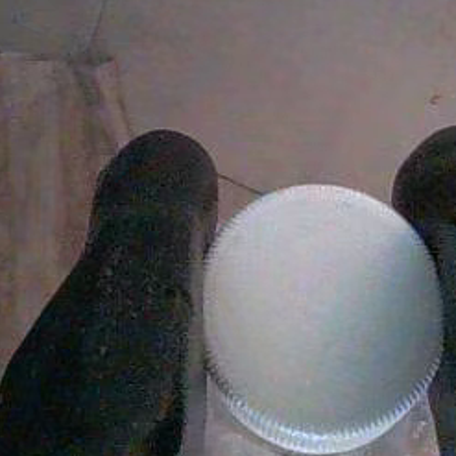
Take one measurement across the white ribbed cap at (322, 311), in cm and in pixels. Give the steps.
True size ≈ 2.8 cm
Opposite edges: (316, 184), (329, 454)
Size in pixels = √((329 - 316)² + (454 - 184)²) = 270 px
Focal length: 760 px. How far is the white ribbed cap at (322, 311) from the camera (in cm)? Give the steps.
Depth = focal length · true size / size in pixels = 760 · 2.8 / 270 = 7.9 cm
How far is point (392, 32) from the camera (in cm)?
60.1
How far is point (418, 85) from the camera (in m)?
0.60
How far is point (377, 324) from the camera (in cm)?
7.9
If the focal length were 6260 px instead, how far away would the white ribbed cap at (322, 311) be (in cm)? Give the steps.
Depth = focal length · true size / size in pixels = 6260 · 2.8 / 270 = 64.9 cm
